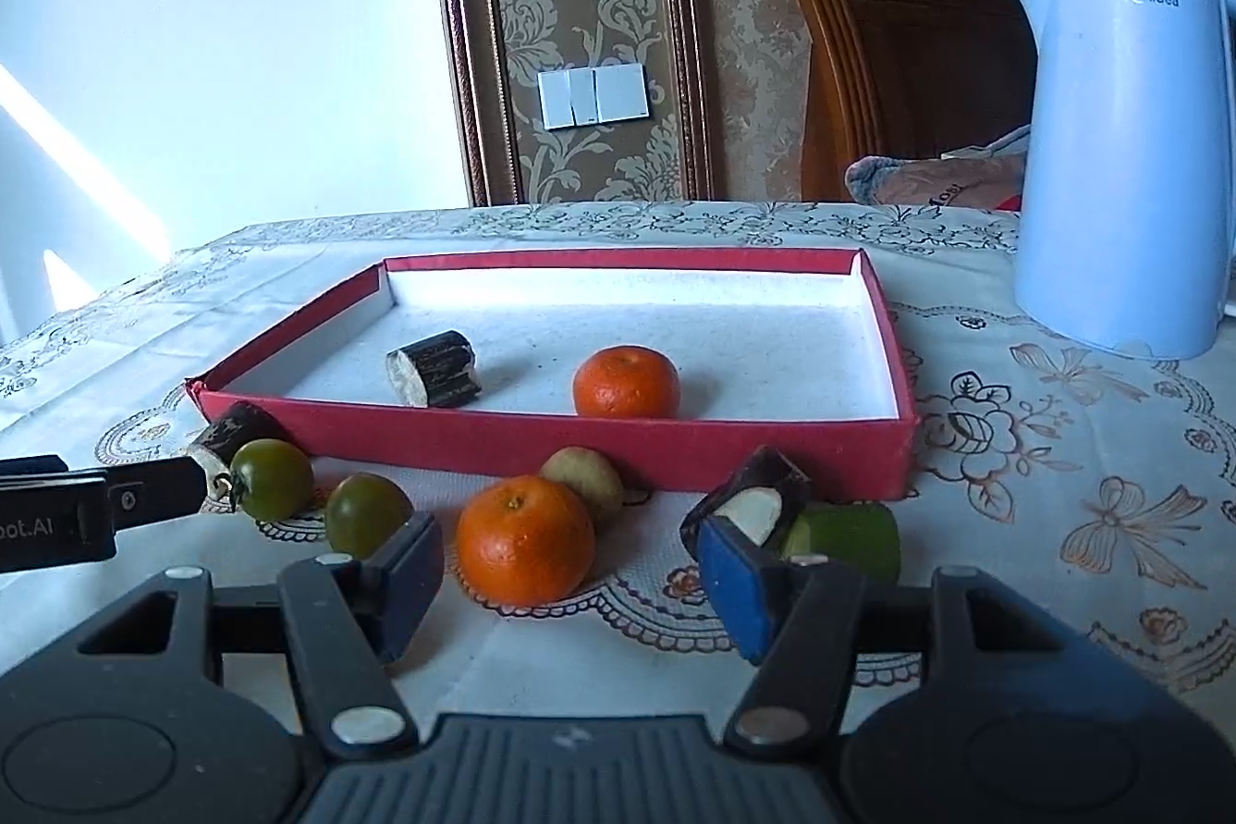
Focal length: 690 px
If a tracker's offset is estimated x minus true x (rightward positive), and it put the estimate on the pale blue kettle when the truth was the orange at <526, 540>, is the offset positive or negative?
positive
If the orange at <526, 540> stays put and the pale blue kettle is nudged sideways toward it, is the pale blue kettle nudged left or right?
left
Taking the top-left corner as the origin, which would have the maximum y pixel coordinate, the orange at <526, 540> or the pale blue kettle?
the orange
